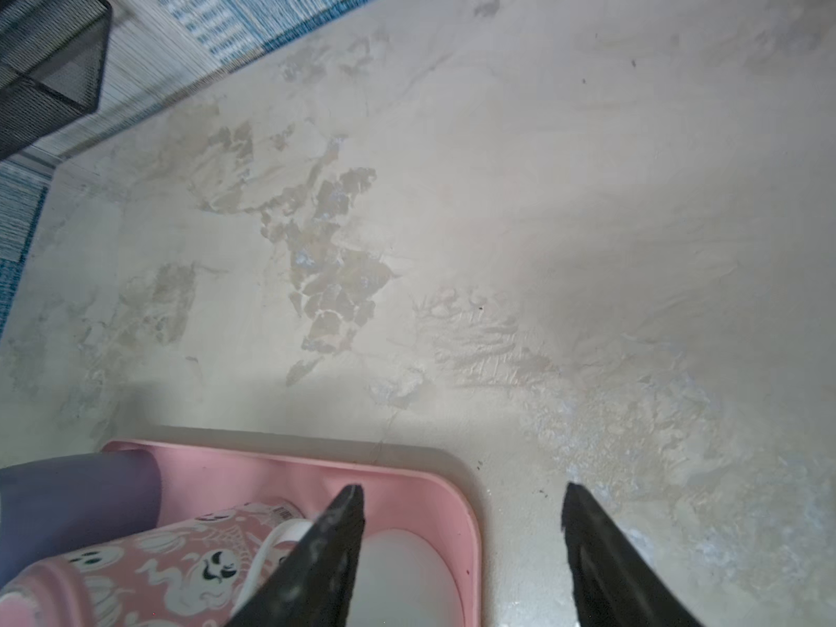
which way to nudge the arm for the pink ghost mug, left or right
left
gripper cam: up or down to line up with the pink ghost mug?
down
